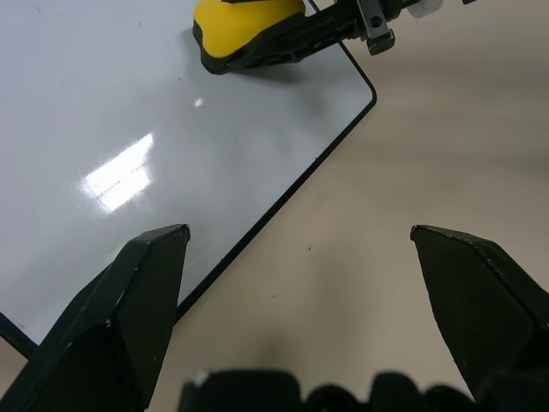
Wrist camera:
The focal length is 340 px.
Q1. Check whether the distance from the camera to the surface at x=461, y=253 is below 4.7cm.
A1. Nope.

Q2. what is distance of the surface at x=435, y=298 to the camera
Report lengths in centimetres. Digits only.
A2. 9.1

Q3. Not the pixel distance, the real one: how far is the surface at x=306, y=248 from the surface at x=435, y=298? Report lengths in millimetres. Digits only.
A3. 99

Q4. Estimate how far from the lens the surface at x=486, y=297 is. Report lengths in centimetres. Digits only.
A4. 6.9

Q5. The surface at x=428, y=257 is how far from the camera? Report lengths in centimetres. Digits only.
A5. 9.7

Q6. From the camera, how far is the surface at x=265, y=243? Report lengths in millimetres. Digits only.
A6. 187

